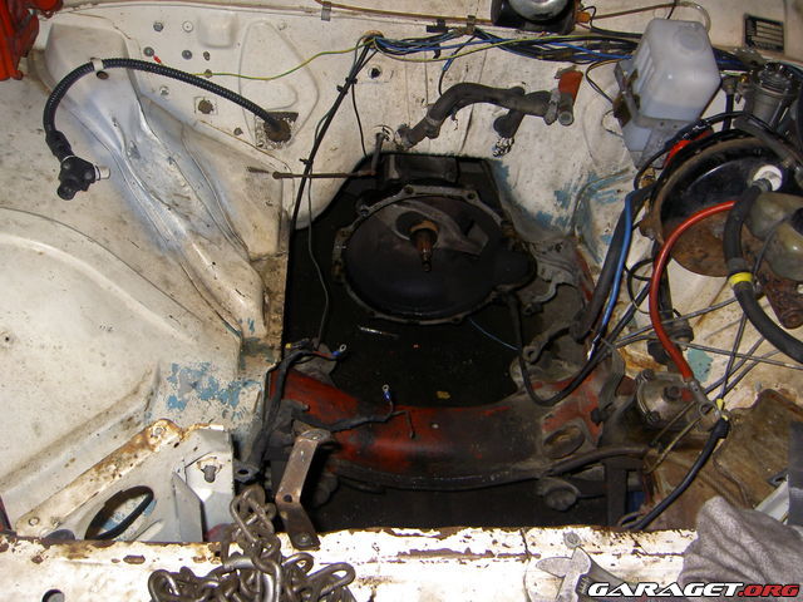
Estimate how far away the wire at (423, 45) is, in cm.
123.1
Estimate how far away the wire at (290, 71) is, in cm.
126.5
